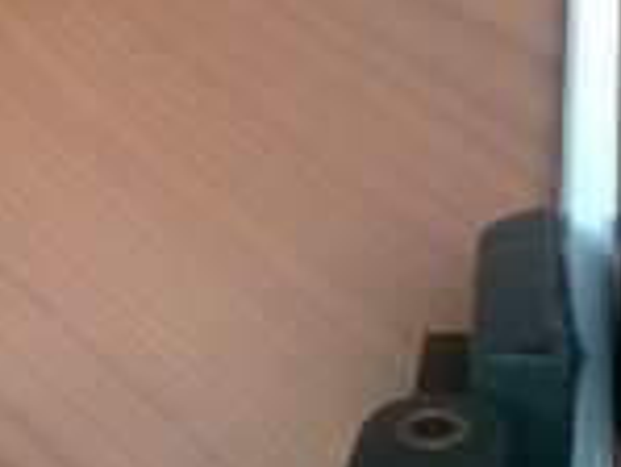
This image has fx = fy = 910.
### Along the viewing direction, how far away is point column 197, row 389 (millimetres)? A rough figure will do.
Depth: 116 mm.

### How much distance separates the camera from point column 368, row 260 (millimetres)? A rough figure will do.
The depth is 114 mm.

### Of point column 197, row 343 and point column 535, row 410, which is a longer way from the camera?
Point column 197, row 343 is further.

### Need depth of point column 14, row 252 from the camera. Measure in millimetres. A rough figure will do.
Roughly 122 mm from the viewpoint.

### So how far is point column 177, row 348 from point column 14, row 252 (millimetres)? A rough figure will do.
Looks like 23 mm.

